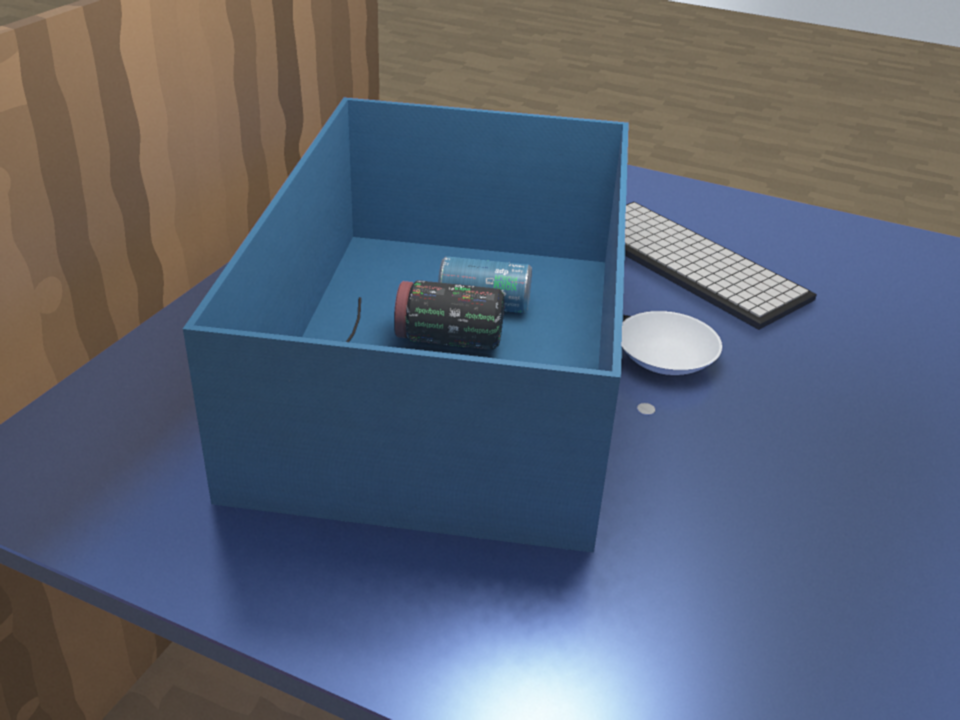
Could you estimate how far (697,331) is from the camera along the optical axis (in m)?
1.298

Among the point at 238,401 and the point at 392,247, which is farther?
the point at 392,247

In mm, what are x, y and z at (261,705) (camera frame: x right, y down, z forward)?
(-376, 594, 1694)

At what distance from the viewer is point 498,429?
920mm

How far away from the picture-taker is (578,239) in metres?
1.458

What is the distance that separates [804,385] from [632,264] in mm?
345

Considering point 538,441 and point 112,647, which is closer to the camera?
point 538,441

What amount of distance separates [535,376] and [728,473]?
33.7 cm

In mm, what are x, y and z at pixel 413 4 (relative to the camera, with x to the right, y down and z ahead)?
(-348, -1860, 5154)

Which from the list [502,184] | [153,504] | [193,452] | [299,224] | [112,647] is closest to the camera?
[153,504]

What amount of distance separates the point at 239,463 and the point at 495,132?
63.3 cm

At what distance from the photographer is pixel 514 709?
84.2 centimetres

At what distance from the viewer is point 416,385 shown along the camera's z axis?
903 mm

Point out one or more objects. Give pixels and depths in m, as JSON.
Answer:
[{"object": "bowl", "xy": [670, 342], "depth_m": 1.304}, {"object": "keyboard", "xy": [710, 269], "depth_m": 1.441}]

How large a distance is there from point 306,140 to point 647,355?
799 millimetres

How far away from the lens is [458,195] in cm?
144.4

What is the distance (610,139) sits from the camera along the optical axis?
4.474ft

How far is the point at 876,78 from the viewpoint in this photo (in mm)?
4488
